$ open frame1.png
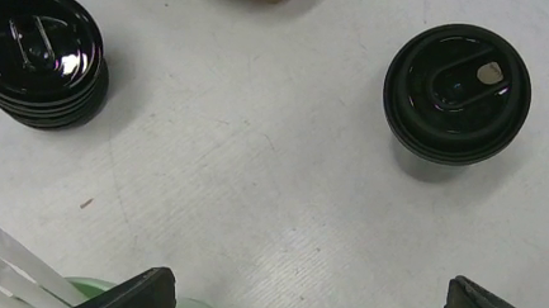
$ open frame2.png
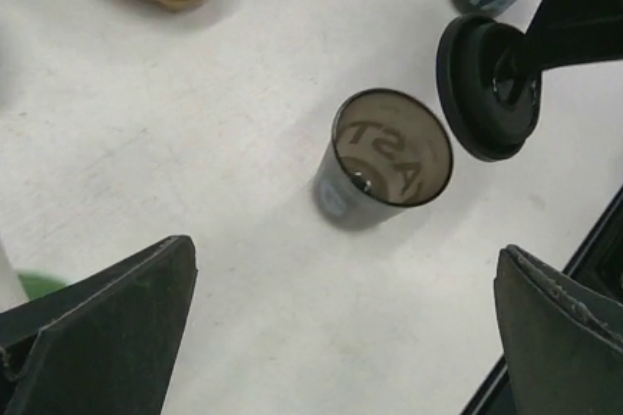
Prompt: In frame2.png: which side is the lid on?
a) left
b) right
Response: b

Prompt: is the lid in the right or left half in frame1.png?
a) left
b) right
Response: b

